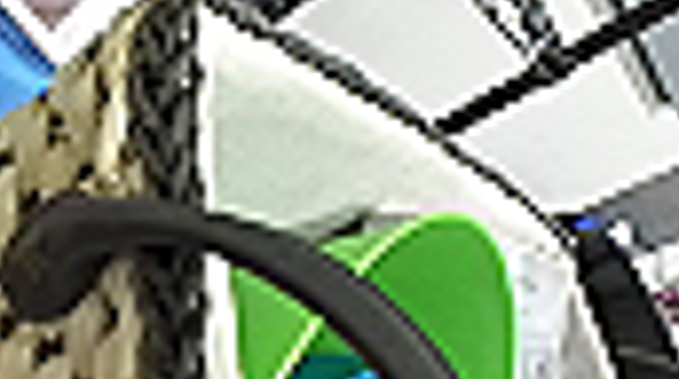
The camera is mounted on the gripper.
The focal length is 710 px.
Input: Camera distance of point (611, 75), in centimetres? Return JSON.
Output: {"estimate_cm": 145.8}
